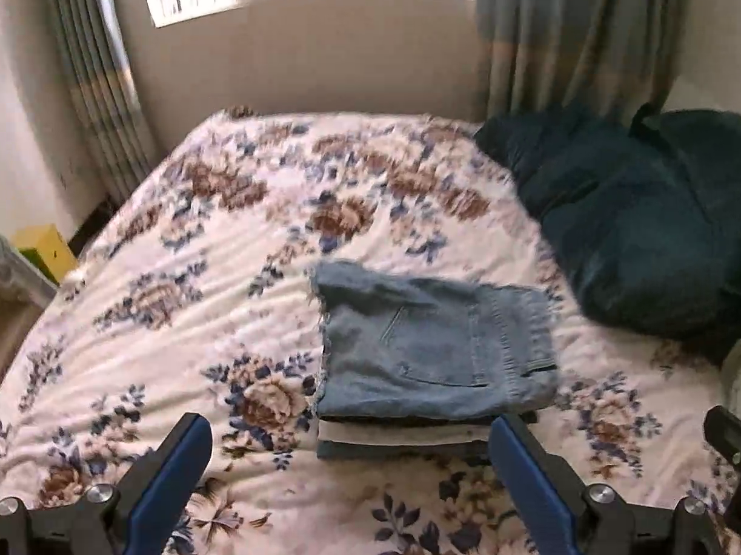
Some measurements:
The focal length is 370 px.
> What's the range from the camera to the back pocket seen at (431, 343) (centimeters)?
49.6 cm
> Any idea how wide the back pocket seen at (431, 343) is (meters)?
0.132 m
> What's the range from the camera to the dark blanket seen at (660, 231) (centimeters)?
56.4 cm
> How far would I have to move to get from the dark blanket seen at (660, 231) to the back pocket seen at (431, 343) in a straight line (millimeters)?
581 mm
